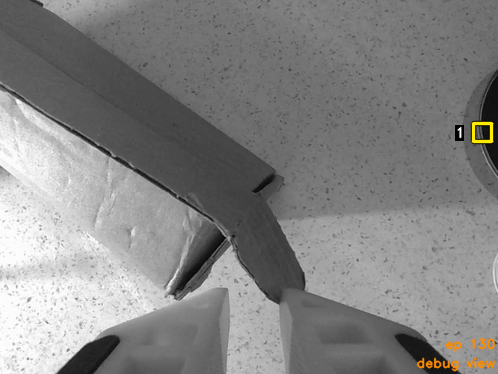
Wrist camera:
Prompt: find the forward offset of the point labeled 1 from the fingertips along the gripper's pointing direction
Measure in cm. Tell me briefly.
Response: 17.2 centimetres in the pointing direction.

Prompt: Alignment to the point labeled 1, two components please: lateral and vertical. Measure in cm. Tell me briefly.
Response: Slide 18.6 centimetres to the right and 0.6 centimetres up.

